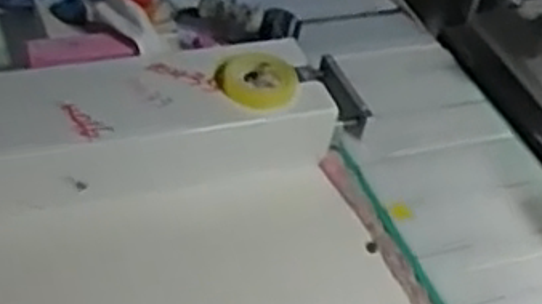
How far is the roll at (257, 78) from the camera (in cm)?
57.7
